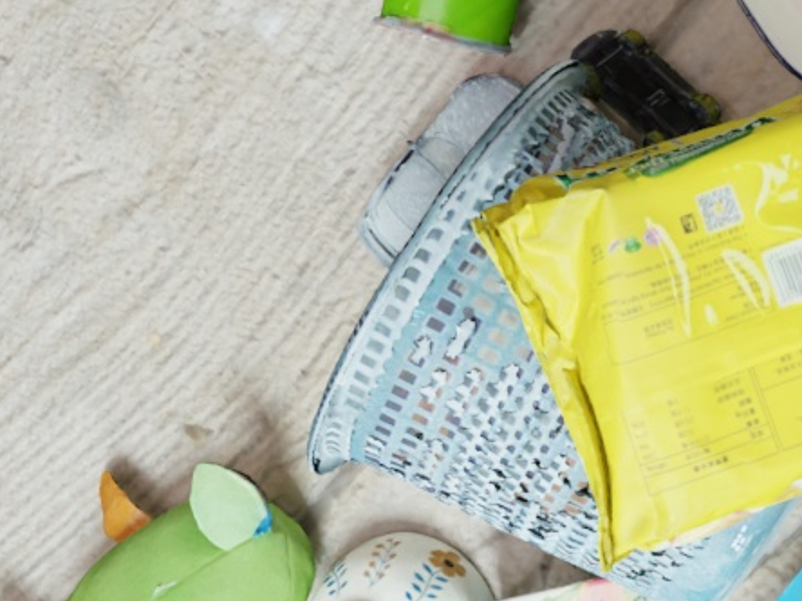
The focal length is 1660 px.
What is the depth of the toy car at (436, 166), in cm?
87.3
